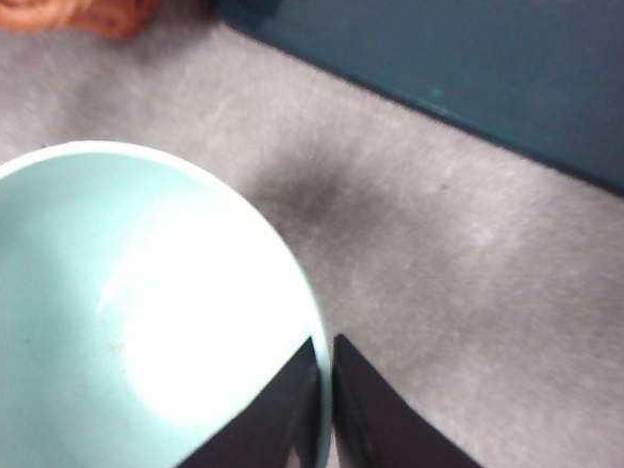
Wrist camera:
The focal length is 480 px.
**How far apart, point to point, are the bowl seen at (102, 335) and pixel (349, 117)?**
The direct distance between the bowl seen at (102, 335) and pixel (349, 117) works out to 5.2 in.

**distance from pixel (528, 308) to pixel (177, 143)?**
From pixel (528, 308) to pixel (177, 143) it is 6.6 in.

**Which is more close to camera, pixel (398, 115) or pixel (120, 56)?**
Depth-wise, of pixel (398, 115) and pixel (120, 56), the nearer is pixel (398, 115).

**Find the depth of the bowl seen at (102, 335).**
In this image, the depth of the bowl seen at (102, 335) is roughly 6.4 in.

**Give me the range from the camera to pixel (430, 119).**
In camera coordinates, pixel (430, 119) has a depth of 8.1 in.

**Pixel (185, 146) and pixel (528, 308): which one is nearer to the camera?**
In the depth comparison of pixel (185, 146) and pixel (528, 308), the closer one is pixel (528, 308).

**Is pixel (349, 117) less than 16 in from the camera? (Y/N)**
Y.

